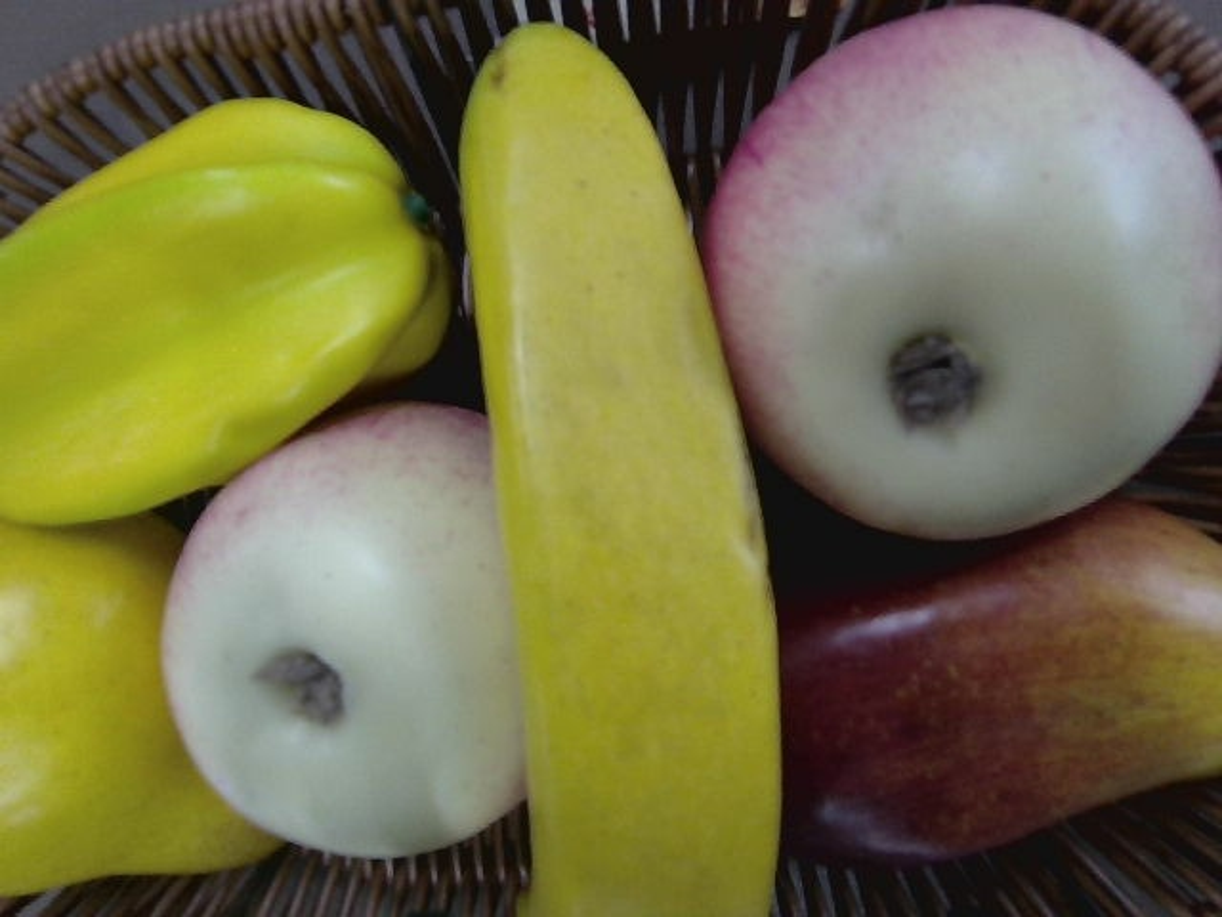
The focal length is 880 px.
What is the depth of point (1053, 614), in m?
0.141
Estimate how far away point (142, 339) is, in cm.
14.5
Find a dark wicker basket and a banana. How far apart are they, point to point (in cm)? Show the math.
Dark wicker basket: pixel (392, 65), depth ≈ 16.7 cm
Banana: pixel (625, 486), depth ≈ 11.7 cm
Gap across the image ≈ 8.9 cm
Depth gap = 16.7 − 11.7 = 5.0 cm
Distance = √(gap across the image² + depth gap²) = √(8.9² + 5.0²) = 10.2 cm
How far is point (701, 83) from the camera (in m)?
0.171
